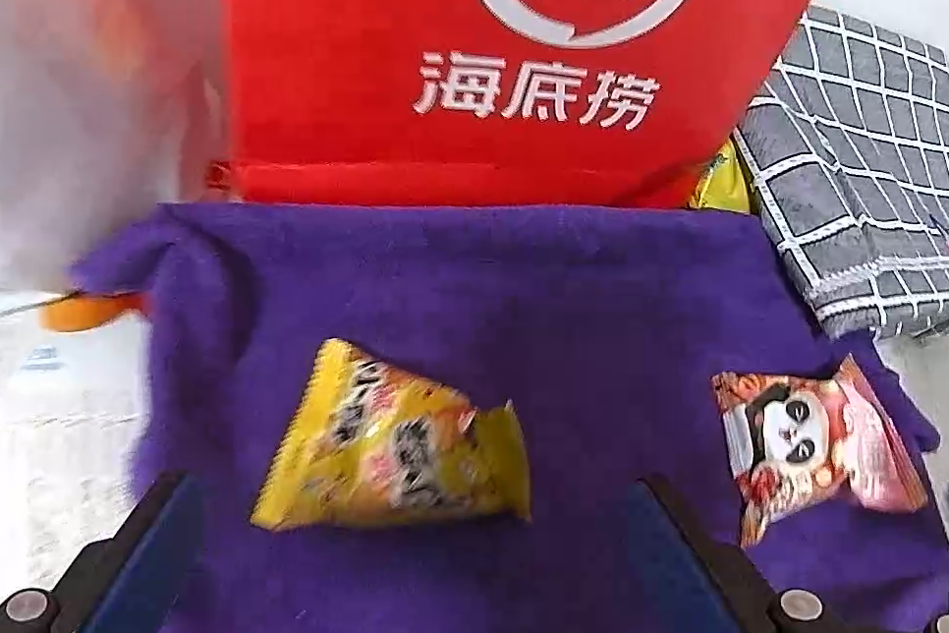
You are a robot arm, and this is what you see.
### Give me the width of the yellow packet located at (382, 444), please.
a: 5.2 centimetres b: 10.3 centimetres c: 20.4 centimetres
a

